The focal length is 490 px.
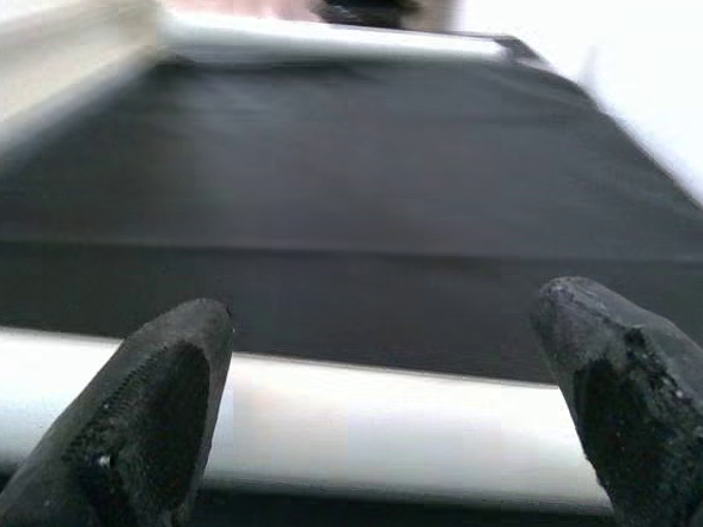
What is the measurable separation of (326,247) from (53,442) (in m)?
0.256

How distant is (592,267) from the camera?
0.331 meters

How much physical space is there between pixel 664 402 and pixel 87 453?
73mm

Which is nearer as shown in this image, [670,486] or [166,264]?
[670,486]

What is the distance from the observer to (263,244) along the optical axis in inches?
12.44

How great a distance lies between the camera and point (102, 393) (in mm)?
67

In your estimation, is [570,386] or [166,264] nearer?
[570,386]

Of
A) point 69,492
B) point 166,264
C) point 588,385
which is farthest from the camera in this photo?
point 166,264

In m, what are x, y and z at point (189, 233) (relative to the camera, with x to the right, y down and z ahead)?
(-0.107, -0.020, 0.319)

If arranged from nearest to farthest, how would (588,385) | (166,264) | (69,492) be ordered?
1. (69,492)
2. (588,385)
3. (166,264)

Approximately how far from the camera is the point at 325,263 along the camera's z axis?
0.303m

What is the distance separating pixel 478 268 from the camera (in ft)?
1.030

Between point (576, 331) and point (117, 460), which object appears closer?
point (117, 460)

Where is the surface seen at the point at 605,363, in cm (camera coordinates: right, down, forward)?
(3.9, 1.6, 7.5)

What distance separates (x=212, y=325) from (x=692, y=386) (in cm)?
7.4

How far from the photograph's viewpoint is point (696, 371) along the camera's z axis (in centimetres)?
6.5

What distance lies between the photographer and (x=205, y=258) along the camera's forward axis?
29.8cm

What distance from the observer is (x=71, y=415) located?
0.218 feet

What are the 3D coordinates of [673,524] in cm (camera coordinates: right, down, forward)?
(4.3, 3.5, 6.6)

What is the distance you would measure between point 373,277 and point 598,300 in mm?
212

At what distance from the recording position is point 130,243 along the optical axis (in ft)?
1.000

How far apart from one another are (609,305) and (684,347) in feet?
0.045

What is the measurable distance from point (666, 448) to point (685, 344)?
15 millimetres
